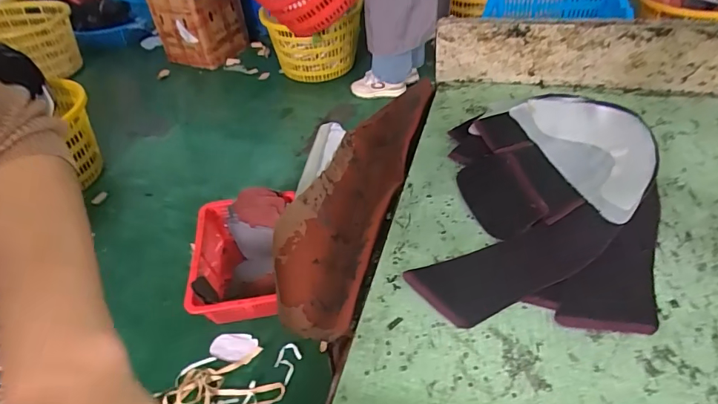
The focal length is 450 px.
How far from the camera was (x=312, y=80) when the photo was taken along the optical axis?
2.214 m

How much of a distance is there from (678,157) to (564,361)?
25.1 centimetres

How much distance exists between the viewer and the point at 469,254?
343 mm

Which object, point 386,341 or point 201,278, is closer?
point 386,341

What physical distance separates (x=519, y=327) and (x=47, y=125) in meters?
0.343

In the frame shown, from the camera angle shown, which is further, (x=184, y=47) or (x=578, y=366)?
(x=184, y=47)

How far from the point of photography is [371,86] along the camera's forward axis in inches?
80.36

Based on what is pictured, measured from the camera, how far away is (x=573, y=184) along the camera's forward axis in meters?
0.363

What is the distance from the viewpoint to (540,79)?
52.0 cm

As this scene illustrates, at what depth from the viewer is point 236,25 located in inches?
104.72

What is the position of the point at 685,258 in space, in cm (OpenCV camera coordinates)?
(23.5, 4.0, 32.3)

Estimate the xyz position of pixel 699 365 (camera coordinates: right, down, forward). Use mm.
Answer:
(201, 96, 264)

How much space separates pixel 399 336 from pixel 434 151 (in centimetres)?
20.8

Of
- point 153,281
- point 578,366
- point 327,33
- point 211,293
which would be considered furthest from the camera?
point 327,33

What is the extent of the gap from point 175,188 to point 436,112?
4.760ft

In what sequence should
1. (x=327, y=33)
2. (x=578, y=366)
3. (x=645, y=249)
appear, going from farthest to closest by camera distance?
(x=327, y=33) → (x=645, y=249) → (x=578, y=366)

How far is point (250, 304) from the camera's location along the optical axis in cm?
111.1

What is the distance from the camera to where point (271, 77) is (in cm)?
222.5

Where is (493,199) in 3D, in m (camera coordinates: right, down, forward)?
(0.112, -0.002, 0.373)

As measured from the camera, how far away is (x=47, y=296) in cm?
23.0

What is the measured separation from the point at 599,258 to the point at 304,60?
1.985 meters

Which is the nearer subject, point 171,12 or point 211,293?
point 211,293

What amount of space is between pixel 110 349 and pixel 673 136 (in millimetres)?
492
